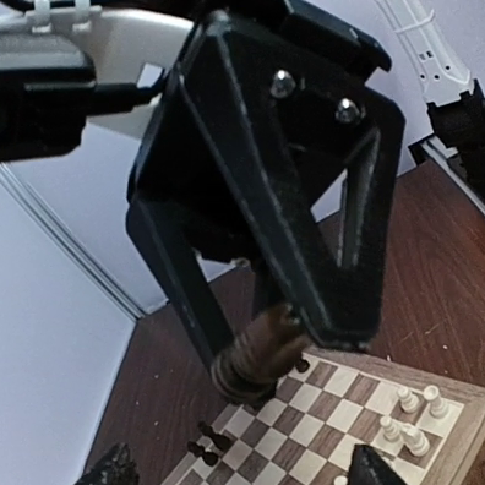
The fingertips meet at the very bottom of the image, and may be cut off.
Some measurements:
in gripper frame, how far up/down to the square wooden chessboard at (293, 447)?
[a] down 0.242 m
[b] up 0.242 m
a
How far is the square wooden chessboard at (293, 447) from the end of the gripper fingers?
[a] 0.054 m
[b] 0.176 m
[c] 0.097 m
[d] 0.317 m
d
